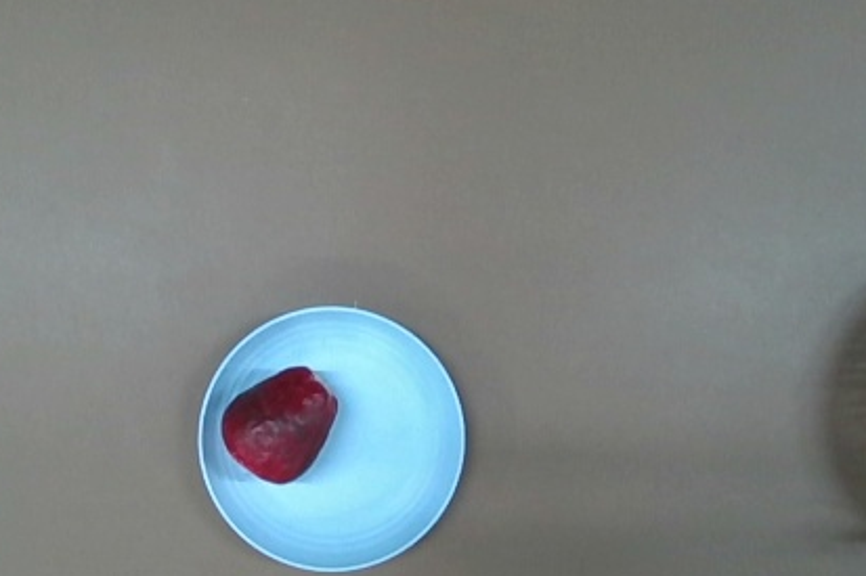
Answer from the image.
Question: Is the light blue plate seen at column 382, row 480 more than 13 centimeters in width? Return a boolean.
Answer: true

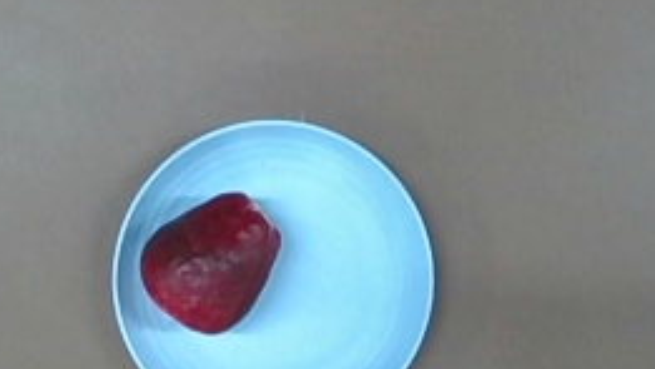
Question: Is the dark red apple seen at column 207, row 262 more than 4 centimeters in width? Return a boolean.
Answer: true

